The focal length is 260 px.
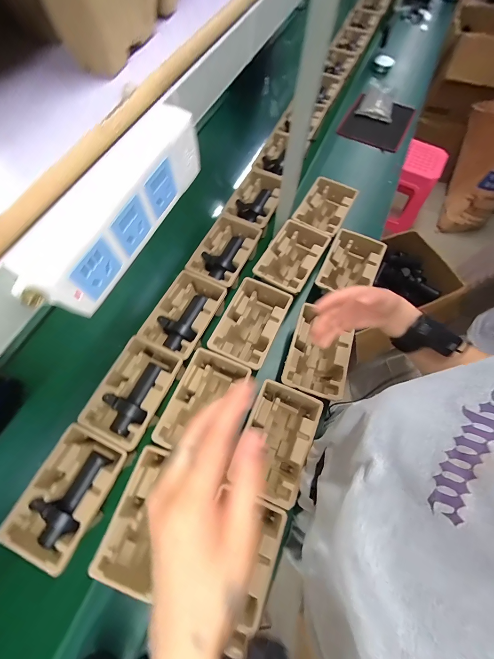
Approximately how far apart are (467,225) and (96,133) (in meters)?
2.206

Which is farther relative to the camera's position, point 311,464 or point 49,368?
point 49,368

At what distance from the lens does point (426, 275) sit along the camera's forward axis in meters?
1.298

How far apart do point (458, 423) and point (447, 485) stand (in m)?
0.054

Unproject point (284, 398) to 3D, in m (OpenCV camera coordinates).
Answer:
(0.099, 0.181, 0.680)

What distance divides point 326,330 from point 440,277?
1242 millimetres

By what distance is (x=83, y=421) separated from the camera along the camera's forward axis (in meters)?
0.571

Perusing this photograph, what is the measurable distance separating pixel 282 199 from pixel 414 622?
81.5 cm

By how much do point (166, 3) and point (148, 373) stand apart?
2.015 ft

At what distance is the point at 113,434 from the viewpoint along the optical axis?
1.896ft

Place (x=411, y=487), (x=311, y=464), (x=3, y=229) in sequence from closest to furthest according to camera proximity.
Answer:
1. (x=3, y=229)
2. (x=411, y=487)
3. (x=311, y=464)

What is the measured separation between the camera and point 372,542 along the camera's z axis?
219 mm

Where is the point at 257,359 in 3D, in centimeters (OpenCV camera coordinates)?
(2.5, 7.6, 64.9)

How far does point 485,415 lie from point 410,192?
5.905ft

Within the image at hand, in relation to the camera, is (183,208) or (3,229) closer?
(3,229)

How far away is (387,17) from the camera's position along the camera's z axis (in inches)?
47.44

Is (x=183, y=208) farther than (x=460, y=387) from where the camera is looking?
Yes

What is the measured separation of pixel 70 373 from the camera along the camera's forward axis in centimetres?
138.9

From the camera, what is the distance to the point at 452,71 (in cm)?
126.0

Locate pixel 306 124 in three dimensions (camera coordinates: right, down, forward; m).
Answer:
(0.118, -0.409, 0.520)

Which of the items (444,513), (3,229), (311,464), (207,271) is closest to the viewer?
(3,229)

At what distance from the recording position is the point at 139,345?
25.54 inches

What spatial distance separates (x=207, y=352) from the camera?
2.068 feet
